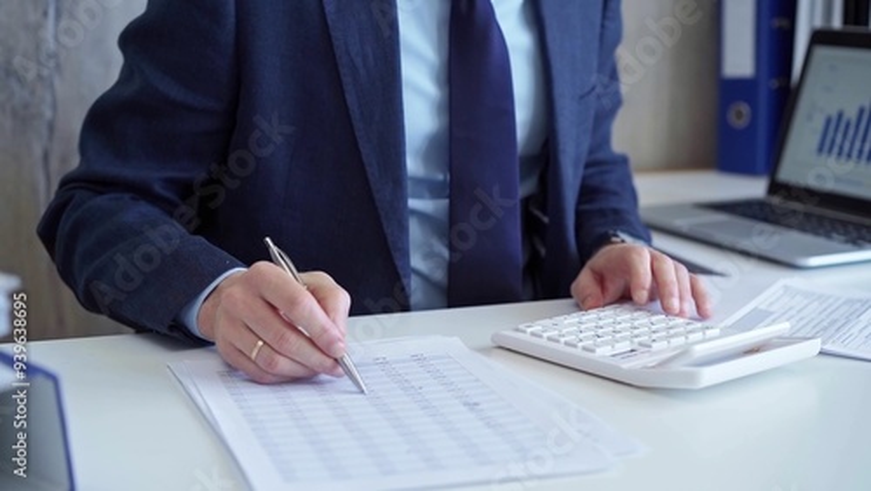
### Give me the range from the camera to the silver pen at (298, 279).
1.066 metres.

### Give me the range from the camera to the surface at (65, 98).
1.577 metres.

### Give me the range from the camera to the white calculator at (654, 345).
1.082 metres.

### Give me the range from the camera to the surface at (4, 28).
1.520 metres.

### Give me the range from the camera to the surface at (344, 251).
1.300 metres.

### Give me the range from the camera to the surface at (502, 387).
1.032 metres.

